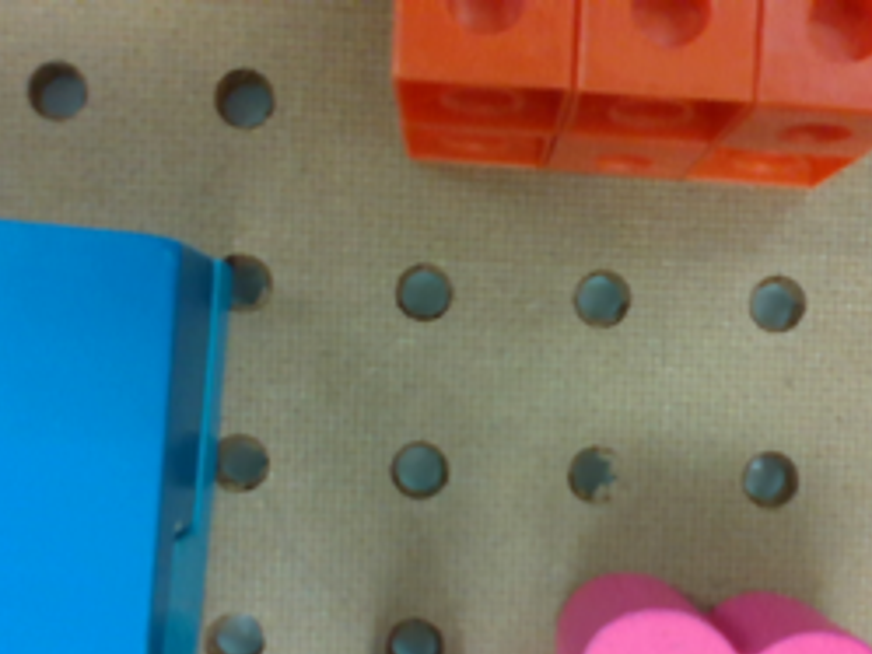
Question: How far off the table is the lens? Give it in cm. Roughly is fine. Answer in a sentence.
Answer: The camera is 15cm above the table.

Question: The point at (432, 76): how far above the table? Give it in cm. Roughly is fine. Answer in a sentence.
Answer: Relative to the table, the height of the point at (432, 76) is 4cm.

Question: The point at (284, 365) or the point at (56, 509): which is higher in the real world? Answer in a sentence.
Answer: Of the point at (284, 365) and the point at (56, 509), the point at (56, 509) is higher.

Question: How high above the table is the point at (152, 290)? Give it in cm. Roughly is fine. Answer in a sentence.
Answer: The point at (152, 290) is 3cm above the table.

